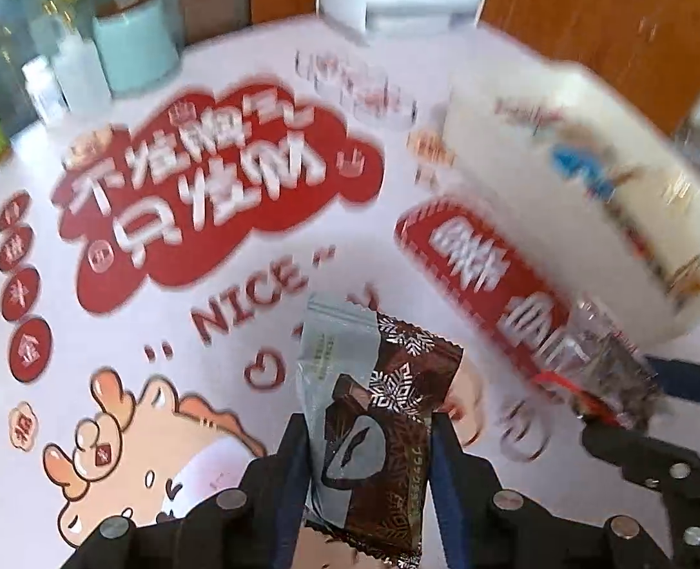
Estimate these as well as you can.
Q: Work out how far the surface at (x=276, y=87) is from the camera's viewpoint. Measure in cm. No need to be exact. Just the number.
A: 45
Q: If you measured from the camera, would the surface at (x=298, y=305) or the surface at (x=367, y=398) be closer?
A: surface at (x=367, y=398)
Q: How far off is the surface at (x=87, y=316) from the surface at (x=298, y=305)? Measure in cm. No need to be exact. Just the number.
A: 18
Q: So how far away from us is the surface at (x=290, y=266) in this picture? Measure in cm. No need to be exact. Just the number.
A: 31
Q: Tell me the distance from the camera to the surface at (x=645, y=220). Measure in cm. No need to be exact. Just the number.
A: 31
